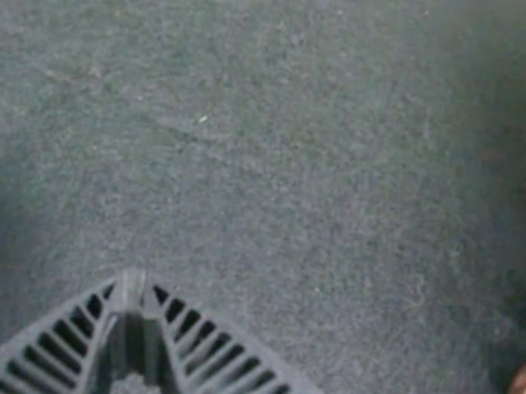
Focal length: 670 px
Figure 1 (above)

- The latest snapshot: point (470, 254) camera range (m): 0.22
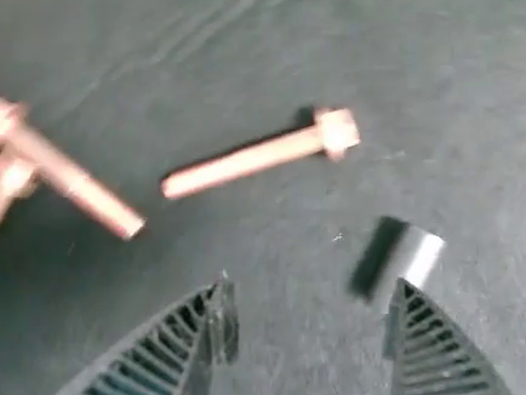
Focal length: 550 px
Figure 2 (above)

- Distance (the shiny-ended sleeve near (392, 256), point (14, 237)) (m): 0.16
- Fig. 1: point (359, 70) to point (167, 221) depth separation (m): 0.05
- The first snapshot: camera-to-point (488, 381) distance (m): 0.20
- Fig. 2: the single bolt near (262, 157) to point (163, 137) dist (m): 0.04
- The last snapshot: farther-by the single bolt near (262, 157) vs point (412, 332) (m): 0.10
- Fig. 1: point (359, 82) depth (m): 0.23
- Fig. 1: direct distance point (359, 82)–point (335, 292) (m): 0.08
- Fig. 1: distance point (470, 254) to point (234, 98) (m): 0.09
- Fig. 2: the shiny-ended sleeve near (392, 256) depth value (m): 0.21
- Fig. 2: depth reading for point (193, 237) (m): 0.22
